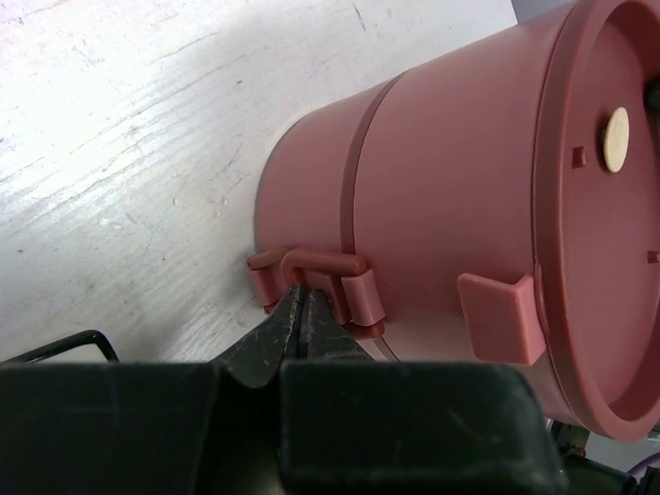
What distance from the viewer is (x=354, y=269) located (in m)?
0.130

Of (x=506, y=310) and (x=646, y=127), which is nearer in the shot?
(x=506, y=310)

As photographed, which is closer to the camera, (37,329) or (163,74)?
(37,329)

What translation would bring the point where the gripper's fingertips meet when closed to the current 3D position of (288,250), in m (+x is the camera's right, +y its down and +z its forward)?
(-0.008, -0.017, 0.015)

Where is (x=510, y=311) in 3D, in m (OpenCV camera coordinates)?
(0.043, 0.014, 0.092)

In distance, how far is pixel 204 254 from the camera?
0.597ft

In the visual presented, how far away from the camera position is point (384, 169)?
126 millimetres

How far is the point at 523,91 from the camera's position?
3.81 inches

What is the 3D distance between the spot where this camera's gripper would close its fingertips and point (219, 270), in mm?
57

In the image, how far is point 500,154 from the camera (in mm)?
97

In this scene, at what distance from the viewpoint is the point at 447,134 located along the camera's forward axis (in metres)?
0.110

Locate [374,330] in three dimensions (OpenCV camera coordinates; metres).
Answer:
(0.018, 0.026, 0.135)

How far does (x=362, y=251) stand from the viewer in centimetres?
13.3

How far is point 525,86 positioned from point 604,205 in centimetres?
5.1

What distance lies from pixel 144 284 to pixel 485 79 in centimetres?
14.3

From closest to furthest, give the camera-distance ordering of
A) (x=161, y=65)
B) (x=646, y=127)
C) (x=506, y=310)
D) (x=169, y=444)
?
(x=169, y=444), (x=506, y=310), (x=646, y=127), (x=161, y=65)

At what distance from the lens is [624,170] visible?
0.131 m

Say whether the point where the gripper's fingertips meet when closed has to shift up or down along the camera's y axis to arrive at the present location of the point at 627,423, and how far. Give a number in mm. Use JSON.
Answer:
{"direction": "down", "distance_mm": 34}

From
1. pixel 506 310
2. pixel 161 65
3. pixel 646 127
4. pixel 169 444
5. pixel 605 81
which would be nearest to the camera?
pixel 169 444

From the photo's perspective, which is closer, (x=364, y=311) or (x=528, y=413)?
(x=528, y=413)

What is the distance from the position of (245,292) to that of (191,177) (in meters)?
0.059

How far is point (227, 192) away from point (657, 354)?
0.615 ft

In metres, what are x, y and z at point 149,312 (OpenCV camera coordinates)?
(-0.072, 0.026, 0.167)

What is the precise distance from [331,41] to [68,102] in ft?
0.462

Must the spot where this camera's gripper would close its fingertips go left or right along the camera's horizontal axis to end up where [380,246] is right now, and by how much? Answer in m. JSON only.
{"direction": "right", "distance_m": 0.023}

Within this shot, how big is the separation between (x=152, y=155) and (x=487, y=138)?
0.428 ft

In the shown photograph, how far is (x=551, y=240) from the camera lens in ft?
0.291
